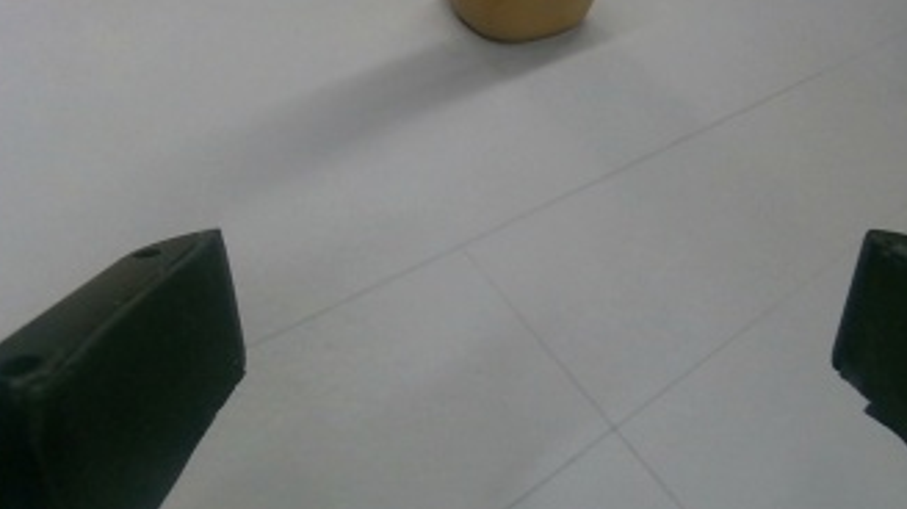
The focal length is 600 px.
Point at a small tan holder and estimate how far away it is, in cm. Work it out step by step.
Pixel: (518, 9)
Edges: (454, 8), (587, 8)
Size in the image = 587 - 454 = 133 px
Physical size ≈ 7.1 cm
Depth = focal length · physical size / size in the image = 600 · 7.1 / 133 = 32.0 cm
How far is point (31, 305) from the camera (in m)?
0.20
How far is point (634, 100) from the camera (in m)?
0.31
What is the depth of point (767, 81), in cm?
34.5
